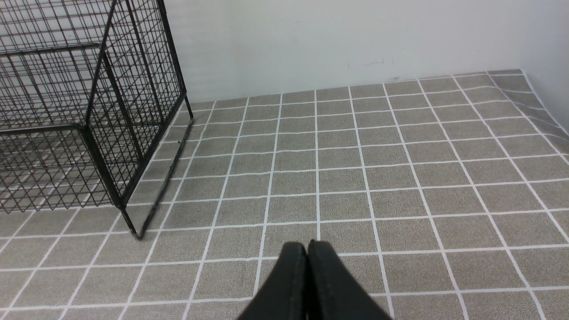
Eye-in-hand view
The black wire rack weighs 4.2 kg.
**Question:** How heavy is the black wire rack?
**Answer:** 4.2 kg

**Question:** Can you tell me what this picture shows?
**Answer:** A black wire rack or basket stands at the left of an otherwise empty grey tiled surface with a pale wall behind it, and a dark gripper pokes in at the bottom.

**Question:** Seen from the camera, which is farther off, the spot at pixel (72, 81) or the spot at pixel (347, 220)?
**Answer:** The spot at pixel (72, 81).

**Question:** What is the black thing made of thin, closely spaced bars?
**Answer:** A wire rack or basket

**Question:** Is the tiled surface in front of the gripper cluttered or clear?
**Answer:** It is clear, with nothing lying on the tiles.

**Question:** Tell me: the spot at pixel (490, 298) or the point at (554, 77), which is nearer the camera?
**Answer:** The spot at pixel (490, 298).

